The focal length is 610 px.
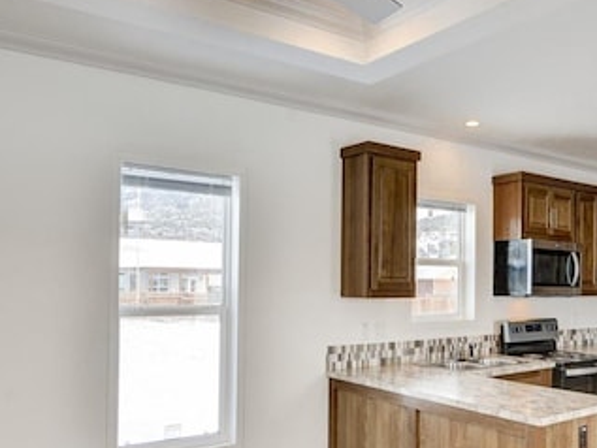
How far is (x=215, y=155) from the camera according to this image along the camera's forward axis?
372 centimetres

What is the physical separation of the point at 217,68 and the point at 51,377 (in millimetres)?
1836

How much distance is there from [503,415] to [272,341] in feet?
5.15

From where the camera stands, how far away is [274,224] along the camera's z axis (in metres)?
3.89

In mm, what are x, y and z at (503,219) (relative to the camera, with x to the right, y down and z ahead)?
(1733, -38, 4964)

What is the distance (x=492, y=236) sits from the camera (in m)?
5.01

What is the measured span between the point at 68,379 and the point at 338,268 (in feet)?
5.80

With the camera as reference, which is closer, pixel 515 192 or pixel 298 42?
pixel 298 42

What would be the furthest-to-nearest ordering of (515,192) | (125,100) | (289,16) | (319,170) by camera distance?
(515,192) → (319,170) → (125,100) → (289,16)

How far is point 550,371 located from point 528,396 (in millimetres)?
1658

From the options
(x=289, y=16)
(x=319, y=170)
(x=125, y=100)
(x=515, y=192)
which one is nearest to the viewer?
(x=289, y=16)

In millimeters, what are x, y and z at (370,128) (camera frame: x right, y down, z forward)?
(526, -677, 4361)

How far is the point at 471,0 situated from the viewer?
8.23 feet

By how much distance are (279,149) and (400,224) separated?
3.11 feet

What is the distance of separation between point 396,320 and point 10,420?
2.49 metres

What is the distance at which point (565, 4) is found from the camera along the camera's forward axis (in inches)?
91.8

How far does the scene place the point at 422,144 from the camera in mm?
4639

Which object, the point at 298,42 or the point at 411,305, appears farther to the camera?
the point at 411,305

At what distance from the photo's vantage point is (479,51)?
3.09 metres

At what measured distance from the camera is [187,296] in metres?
3.65

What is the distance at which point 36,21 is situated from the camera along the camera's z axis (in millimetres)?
2937

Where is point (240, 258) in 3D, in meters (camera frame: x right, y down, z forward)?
(-0.34, 0.22, 3.74)

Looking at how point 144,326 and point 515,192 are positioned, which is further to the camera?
point 515,192
